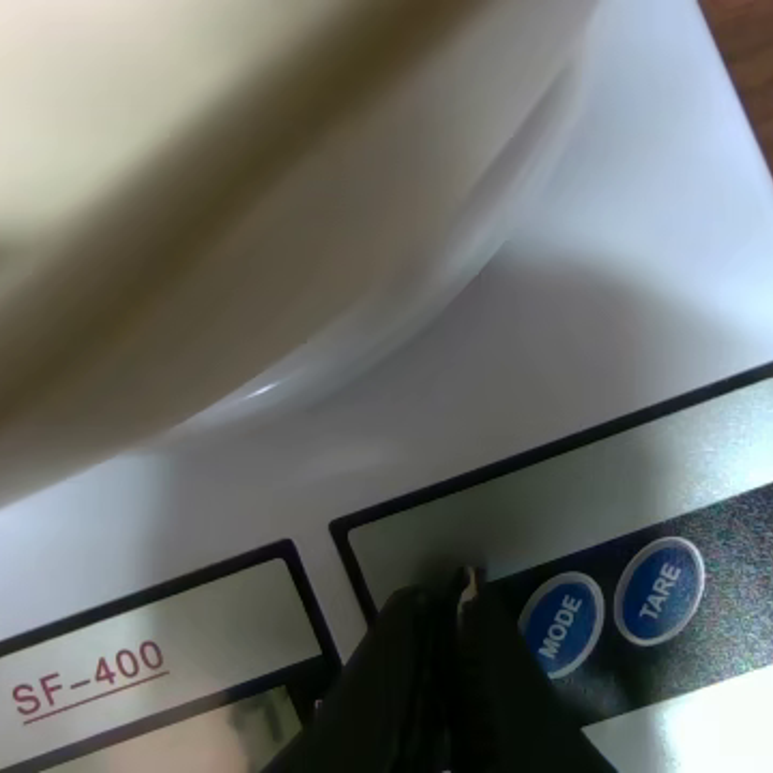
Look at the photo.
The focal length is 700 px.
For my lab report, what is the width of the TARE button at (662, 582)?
1.5 centimetres
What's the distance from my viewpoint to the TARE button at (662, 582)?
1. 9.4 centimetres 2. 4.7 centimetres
1
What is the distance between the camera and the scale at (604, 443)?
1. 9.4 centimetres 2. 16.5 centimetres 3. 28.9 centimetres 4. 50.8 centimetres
1
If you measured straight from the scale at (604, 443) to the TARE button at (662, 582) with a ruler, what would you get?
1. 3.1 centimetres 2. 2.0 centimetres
2
